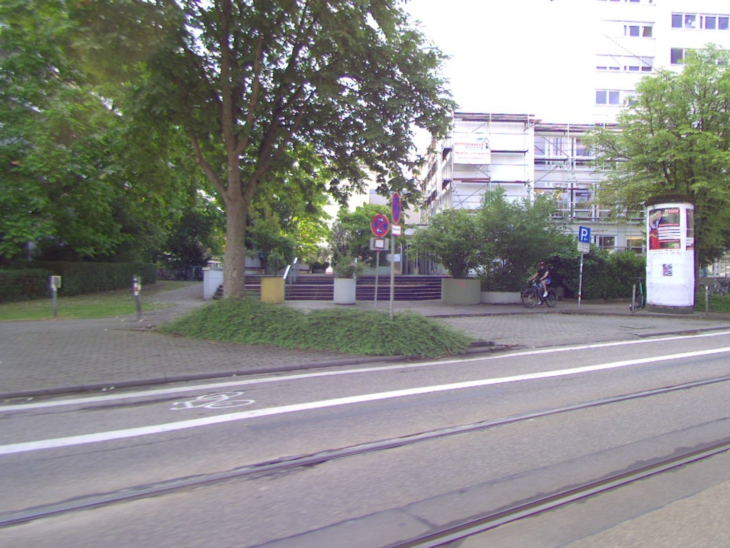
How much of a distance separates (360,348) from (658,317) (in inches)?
470

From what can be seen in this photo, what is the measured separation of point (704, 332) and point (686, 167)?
40.3 feet

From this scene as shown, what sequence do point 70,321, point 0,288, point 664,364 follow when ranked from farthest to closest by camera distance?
1. point 0,288
2. point 70,321
3. point 664,364

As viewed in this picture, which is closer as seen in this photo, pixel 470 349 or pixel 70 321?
pixel 470 349

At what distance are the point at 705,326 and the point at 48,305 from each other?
64.1 feet

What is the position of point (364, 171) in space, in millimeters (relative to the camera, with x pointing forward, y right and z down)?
(15535, -17, -3199)

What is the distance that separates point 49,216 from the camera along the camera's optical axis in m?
17.2

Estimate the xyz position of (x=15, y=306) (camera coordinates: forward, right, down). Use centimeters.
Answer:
(1455, -1004, 88)

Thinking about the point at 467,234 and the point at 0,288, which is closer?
the point at 0,288

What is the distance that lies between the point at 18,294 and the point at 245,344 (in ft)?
33.9

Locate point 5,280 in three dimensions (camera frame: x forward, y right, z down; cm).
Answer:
(1468, -1040, 17)

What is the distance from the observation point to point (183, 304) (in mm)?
16273

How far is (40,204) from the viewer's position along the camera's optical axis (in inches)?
680

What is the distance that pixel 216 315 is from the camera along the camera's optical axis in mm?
13301

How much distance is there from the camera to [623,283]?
23.1m

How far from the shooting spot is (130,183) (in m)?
18.0

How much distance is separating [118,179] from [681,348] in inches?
817

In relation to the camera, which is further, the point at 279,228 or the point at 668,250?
the point at 279,228

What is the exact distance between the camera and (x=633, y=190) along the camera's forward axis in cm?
1955

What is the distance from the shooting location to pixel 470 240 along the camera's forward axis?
19307 millimetres

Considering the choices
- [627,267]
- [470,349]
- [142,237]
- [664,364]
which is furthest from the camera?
[627,267]

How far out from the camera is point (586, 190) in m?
38.6

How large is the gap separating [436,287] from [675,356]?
47.3ft
